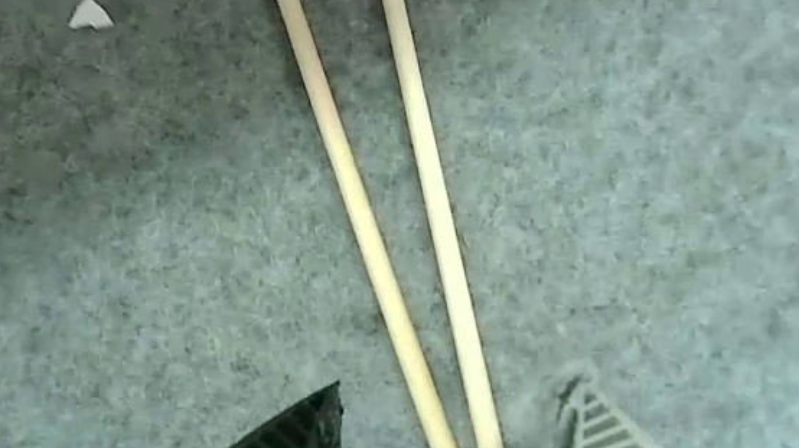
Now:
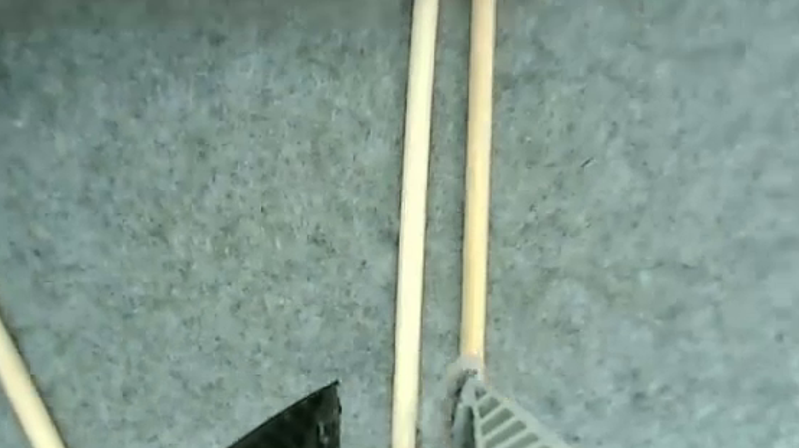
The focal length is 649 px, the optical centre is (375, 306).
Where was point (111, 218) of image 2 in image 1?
[52, 389]
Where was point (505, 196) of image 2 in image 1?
[406, 281]
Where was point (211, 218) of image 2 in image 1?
[140, 368]
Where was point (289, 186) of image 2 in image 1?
[204, 321]
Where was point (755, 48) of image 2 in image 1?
[612, 82]
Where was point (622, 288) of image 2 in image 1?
[540, 343]
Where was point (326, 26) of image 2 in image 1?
[211, 168]
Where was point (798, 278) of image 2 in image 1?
[716, 291]
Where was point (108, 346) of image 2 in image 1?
out of view
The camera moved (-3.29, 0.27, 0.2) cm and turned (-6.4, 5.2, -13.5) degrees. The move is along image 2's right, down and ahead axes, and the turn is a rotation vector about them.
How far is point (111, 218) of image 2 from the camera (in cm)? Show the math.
In image 1: (52, 389)
Lens distortion: small
Corrected for the turn = (52, 389) rotated by (6.4, -5.2, 13.5) degrees = (-27, 231)
Parallax in x = -27 - 111 = -138 px
Pixels from centre = -27 - 375 = -402 px
Depth = (focal length * move right - pixels from centre * move ahead) / parallax = (649 * (-3.29) - (-402) * 0.2) / (-138) = (-2135.21 - (-80.4)) / (-138) = -2054.81 / (-138) = 14.9 cm
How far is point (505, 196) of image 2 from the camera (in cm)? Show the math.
In image 1: (406, 281)
Lens distortion: small
Corrected for the turn = (406, 281) rotated by (6.4, -5.2, 13.5) degrees = (361, 210)
Parallax in x = 361 - 505 = -144 px
Pixels from centre = 361 - 375 = -14 px
Depth = (focal length * move right - pixels from centre * move ahead) / parallax = (649 * (-3.29) - (-14) * 0.2) / (-144) = (-2135.21 - (-2.8)) / (-144) = -2132.41 / (-144) = 14.8 cm
